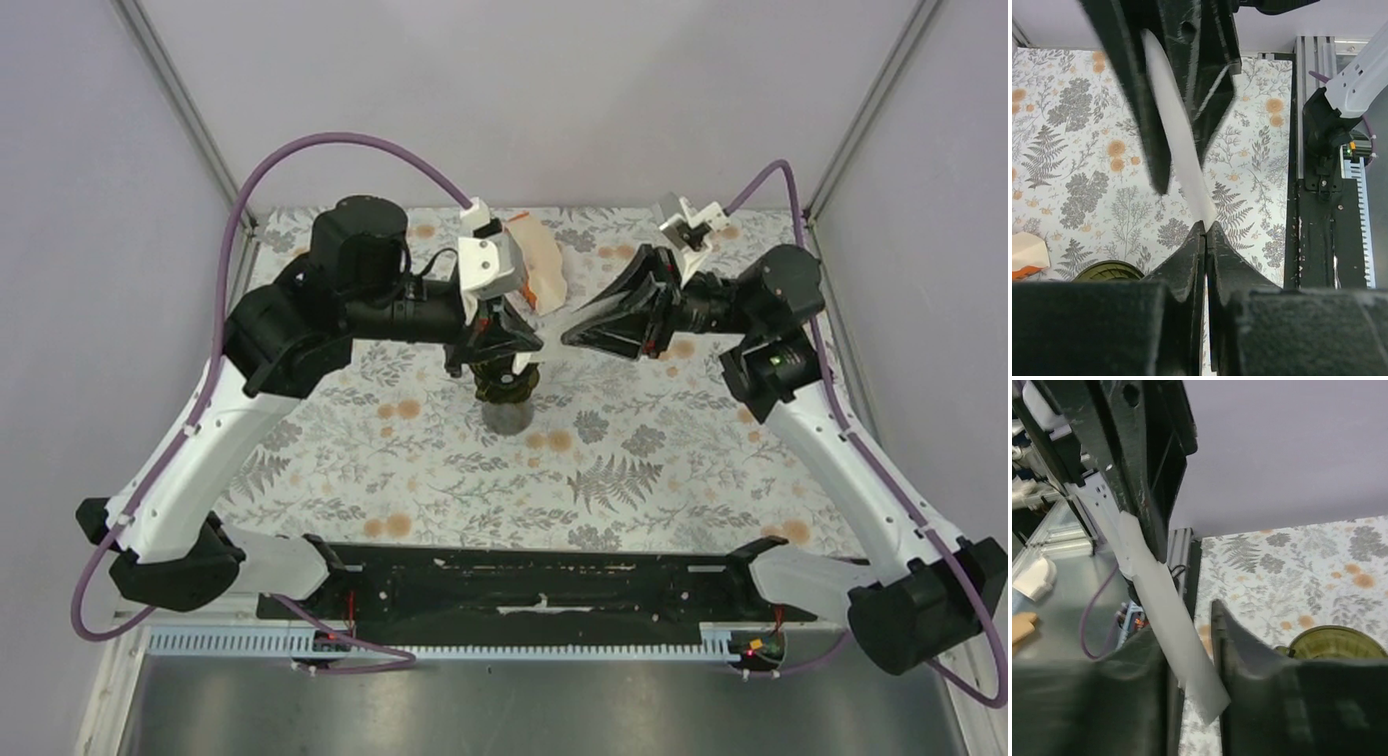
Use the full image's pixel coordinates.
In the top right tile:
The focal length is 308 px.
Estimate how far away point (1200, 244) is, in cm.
11.3
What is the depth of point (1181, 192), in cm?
60.9
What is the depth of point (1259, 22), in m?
0.72
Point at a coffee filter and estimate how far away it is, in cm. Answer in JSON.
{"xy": [1182, 161], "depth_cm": 14.7}
